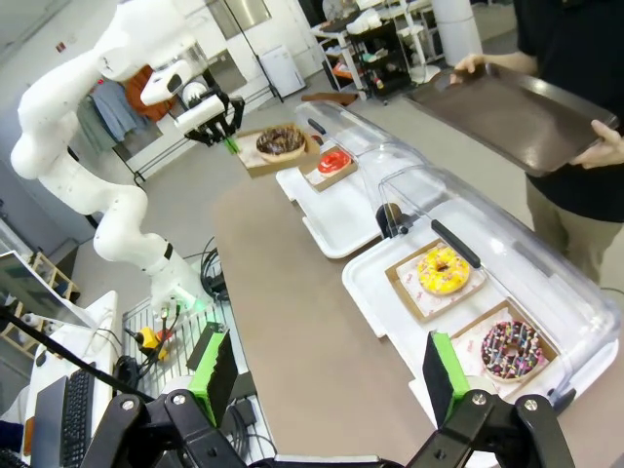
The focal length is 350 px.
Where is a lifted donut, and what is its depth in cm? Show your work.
Location: (281, 140)
Opposite edges: (256, 148), (305, 140)
Size in the image = √((305 - 256)² + (148 - 140)²) = 50 px
Physical size ≈ 9.0 cm
Depth = focal length · physical size / size in the image = 350 · 9.0 / 50 = 63.0 cm
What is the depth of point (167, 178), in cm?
376.6
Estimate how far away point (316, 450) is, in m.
0.495
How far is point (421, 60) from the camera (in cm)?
297.4
